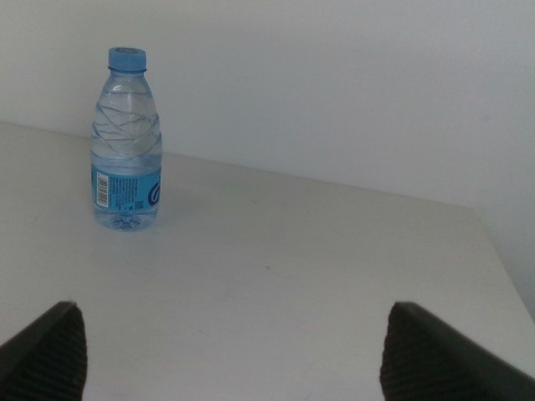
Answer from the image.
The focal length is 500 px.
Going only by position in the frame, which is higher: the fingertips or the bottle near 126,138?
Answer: In the frame, the bottle near 126,138 appears higher than the fingertips.
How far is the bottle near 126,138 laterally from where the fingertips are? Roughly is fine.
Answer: The sideways correction needed to align the end effector with the bottle near 126,138 is 8cm left.
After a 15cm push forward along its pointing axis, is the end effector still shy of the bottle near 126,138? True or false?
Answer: true
